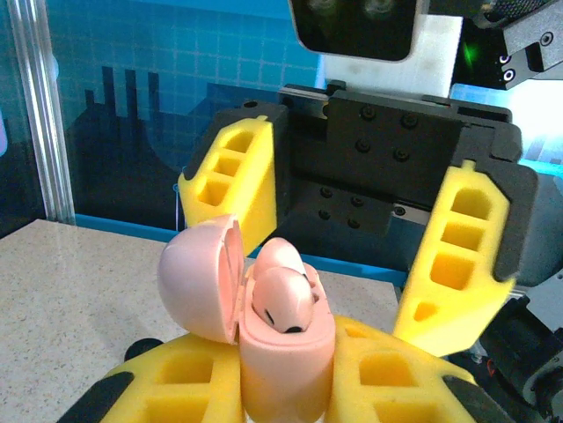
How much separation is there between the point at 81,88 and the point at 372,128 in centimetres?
66.0

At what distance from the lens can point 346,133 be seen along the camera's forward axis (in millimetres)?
145

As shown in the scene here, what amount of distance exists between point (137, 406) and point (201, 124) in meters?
0.609

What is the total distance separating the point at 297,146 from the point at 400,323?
3.75 inches

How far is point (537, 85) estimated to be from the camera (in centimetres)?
52.2

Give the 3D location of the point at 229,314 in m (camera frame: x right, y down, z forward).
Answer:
(-0.010, 0.020, 0.068)

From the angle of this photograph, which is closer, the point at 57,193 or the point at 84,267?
the point at 84,267

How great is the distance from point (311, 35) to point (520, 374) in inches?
13.95

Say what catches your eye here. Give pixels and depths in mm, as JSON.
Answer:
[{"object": "pink charging case", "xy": [286, 366], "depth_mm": 63}, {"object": "lid", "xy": [195, 280], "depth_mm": 64}]

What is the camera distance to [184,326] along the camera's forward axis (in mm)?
68

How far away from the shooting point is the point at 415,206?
15.7 cm

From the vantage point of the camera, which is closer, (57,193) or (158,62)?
(158,62)

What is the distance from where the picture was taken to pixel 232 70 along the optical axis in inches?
22.67

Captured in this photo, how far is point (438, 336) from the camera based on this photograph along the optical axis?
9.0 centimetres

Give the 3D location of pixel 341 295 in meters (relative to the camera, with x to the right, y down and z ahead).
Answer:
(0.101, 0.141, 0.571)

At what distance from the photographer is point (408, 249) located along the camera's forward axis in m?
0.660

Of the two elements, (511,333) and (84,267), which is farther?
(84,267)

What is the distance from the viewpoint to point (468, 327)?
9.2 centimetres
